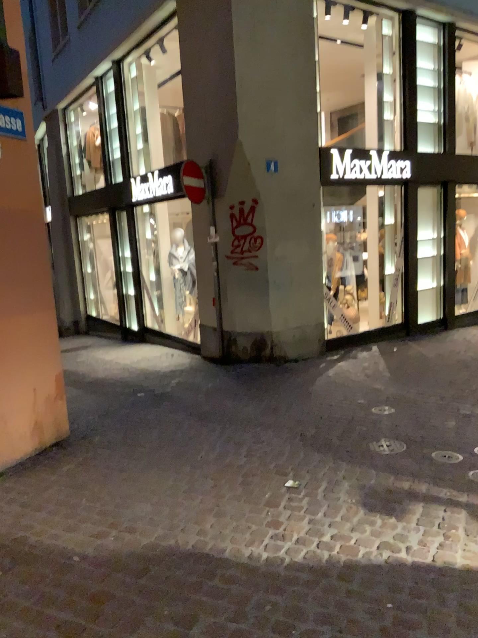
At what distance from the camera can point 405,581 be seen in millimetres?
2301

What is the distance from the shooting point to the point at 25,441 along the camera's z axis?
3.86 metres

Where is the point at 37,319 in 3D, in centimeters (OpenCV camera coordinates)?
(-151, 5, 400)

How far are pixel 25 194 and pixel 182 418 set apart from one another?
2231mm

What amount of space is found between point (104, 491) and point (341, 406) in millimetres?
2453

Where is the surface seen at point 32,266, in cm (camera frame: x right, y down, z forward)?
(-153, -34, 396)

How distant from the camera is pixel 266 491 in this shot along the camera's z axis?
3.23m

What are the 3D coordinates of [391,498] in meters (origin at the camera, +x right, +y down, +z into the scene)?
(0.89, 1.08, 3.07)

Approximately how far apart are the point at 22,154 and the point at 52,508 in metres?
2.45

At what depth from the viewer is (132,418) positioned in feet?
15.3

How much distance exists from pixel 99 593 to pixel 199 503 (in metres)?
0.89

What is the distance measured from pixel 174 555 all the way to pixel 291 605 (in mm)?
644

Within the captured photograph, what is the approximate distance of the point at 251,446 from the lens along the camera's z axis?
13.2 feet

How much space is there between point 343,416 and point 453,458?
1150 mm

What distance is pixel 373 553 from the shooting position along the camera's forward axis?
2.52 meters

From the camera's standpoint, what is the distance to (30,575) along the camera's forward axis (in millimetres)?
2396

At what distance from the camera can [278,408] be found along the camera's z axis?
16.1ft

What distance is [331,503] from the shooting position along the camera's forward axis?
9.96 ft
